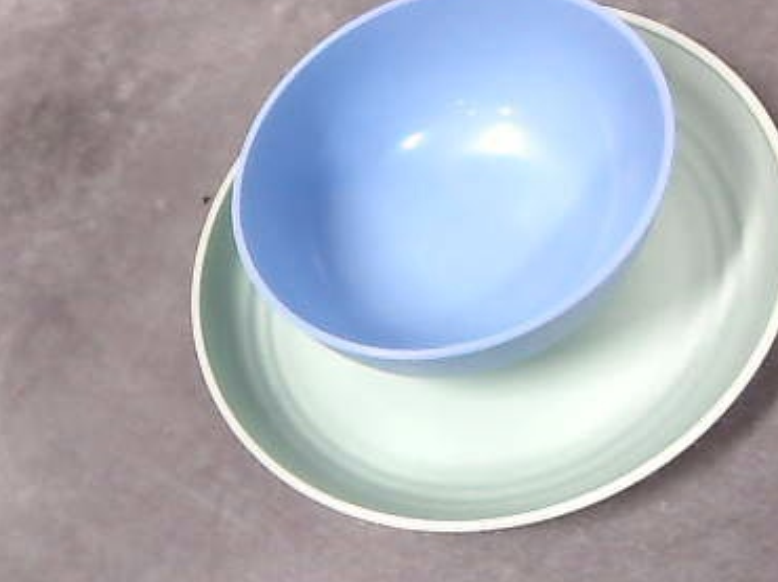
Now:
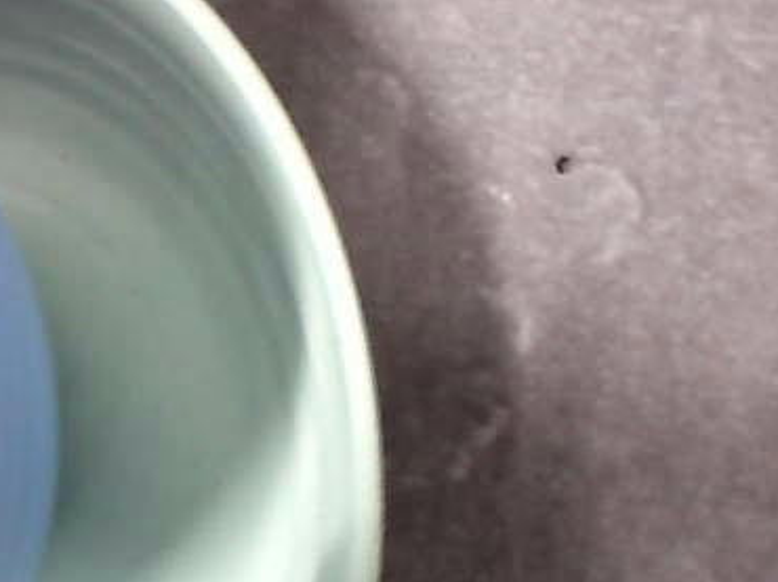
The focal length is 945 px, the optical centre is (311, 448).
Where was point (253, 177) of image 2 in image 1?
[741, 166]
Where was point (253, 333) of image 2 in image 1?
[713, 233]
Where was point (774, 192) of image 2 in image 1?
out of view
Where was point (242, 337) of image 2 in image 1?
[706, 234]
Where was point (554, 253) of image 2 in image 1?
out of view
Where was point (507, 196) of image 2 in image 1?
out of view
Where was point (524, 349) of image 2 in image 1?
out of view
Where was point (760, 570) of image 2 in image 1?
out of view
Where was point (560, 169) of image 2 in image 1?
out of view
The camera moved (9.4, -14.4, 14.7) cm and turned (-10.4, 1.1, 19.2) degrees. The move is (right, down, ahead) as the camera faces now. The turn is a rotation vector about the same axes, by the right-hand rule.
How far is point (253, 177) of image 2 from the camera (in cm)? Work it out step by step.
Same point in image 1: (741, 166)
Lens distortion: small
Corrected for the turn = (741, 166) rotated by (10.4, -1.1, -19.2) degrees = (601, -166)
Disparity in x = 601 - 253 = 348 px
Pixels from centre = 601 - 311 = 290 px
Depth = (focal length × move right - pixels from centre × move ahead) / disparity = (945 × 9.4 - 290 × 14.7) / 348 = (8883 - 4263) / 348 = 4620 / 348 = 13.3 cm
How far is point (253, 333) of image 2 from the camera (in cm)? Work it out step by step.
Same point in image 1: (713, 233)
Lens distortion: small
Corrected for the turn = (713, 233) rotated by (10.4, -1.1, -19.2) degrees = (592, -81)
Disparity in y = -81 - 333 = -414 px
Pixels from centre = -81 - 448 = -529 px
Depth = (focal length × move down - pixels from centre × move ahead) / disparity = (945 × (-14.4) - (-529) × 14.7) / (-414) = (-13608 - (-7776.3)) / (-414) = -5831.7 / (-414) = 14.1 cm
